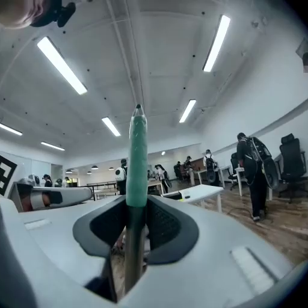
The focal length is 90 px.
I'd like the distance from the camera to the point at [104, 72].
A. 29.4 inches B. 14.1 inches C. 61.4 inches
C
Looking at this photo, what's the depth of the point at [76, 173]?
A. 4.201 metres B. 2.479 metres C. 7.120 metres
A
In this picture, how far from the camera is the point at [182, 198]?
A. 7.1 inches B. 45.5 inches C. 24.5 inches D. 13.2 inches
B
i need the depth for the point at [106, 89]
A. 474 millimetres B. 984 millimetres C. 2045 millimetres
C
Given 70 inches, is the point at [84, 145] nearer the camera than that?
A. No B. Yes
A
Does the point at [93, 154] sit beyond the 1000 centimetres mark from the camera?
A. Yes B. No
B
